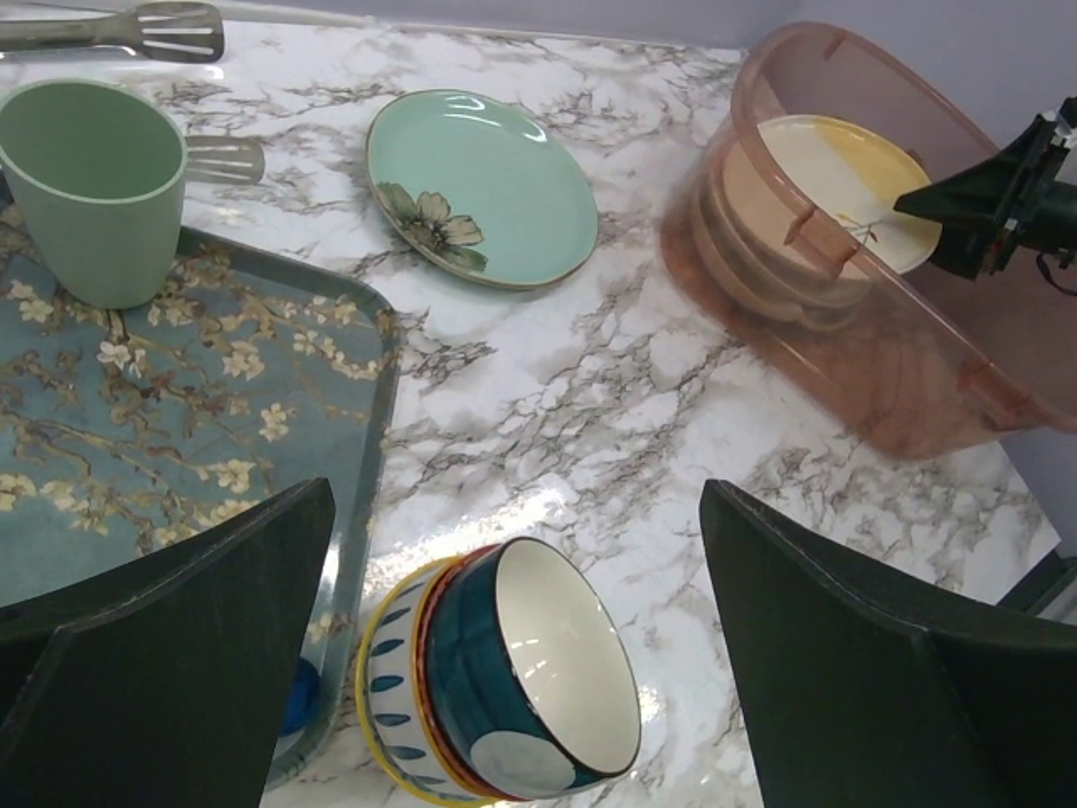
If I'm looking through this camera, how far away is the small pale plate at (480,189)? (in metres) About 0.548 m.
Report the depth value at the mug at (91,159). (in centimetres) I'd estimate 34.6 cm.
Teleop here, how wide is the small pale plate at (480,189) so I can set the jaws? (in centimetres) About 19.9 cm across.
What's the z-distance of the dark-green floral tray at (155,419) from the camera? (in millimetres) It's 368 mm away.
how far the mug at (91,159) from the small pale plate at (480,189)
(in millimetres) It's about 280 mm.
